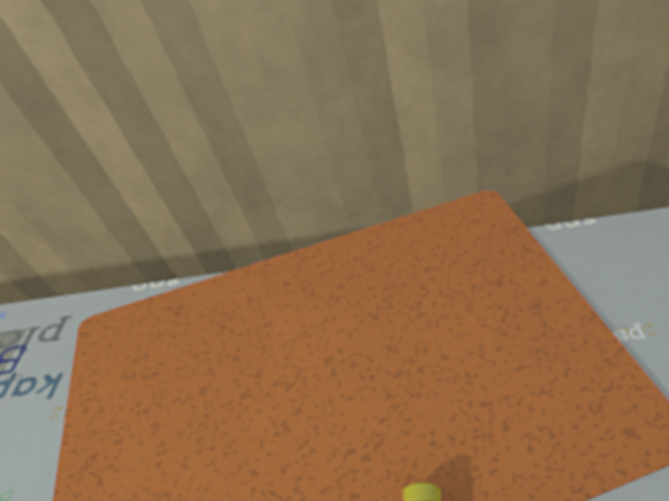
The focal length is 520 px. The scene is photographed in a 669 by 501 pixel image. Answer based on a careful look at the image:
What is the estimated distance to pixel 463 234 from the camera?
0.32 m

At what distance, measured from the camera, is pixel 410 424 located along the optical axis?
0.23m

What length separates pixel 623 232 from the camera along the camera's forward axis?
292 mm

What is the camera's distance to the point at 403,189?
660mm

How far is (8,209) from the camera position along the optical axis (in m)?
0.72

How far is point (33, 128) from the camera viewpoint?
2.125ft

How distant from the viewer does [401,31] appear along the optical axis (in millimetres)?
543

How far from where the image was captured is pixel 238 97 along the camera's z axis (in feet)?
1.98

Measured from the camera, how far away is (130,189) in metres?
0.69
